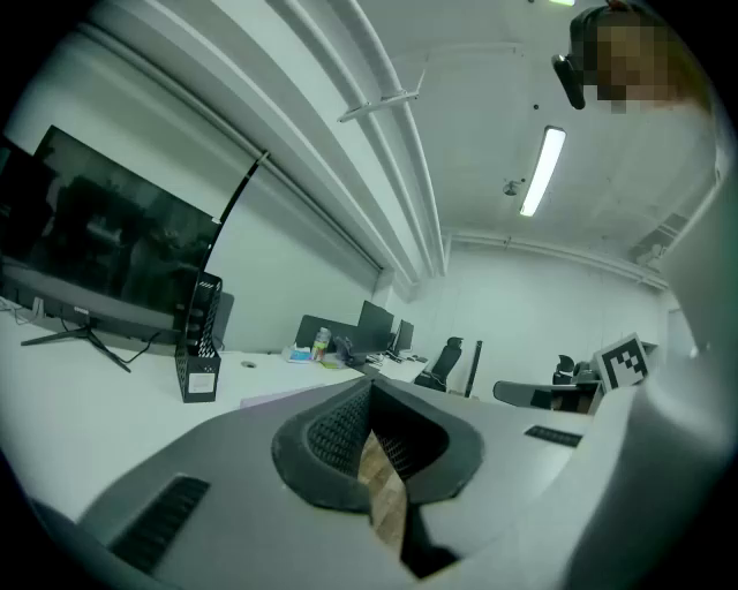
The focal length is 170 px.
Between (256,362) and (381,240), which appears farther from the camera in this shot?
(381,240)

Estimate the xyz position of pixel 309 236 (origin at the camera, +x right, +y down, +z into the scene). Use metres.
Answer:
(-0.452, -0.422, 1.214)

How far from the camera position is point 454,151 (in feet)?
5.276

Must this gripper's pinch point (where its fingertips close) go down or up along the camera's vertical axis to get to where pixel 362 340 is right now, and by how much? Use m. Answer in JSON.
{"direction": "down", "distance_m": 0.224}

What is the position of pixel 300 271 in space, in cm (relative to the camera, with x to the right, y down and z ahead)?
(-50.9, -16.2, 120.3)

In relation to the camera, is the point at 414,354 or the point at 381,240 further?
the point at 414,354

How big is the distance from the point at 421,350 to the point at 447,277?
1306 mm

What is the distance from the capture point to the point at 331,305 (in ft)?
5.153

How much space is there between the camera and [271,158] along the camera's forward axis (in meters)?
0.792

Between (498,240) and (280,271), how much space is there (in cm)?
301.8

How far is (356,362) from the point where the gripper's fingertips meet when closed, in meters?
1.090

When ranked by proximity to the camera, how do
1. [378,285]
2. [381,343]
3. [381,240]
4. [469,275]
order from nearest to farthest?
[381,343] < [381,240] < [378,285] < [469,275]

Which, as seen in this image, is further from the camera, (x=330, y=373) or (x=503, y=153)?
(x=503, y=153)

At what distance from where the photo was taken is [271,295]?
1032 millimetres

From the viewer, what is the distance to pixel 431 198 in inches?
44.66

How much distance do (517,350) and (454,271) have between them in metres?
1.593

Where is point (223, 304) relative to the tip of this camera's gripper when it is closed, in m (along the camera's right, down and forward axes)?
(-0.585, -0.010, 0.451)

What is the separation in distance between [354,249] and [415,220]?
653 mm

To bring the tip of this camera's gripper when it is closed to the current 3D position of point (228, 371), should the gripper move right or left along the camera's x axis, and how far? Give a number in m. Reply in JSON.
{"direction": "left", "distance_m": 0.506}

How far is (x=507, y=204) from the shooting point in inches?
79.20

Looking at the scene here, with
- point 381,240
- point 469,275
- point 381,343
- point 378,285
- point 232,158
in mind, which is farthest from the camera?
point 469,275

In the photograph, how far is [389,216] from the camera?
5.105 feet

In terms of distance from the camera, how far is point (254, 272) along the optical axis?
907 mm

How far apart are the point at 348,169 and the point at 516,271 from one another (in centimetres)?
286.1

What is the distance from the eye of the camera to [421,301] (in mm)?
2866

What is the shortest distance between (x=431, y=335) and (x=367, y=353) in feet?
6.061

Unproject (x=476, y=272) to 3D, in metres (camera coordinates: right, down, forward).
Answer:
(1.757, -0.352, 2.616)
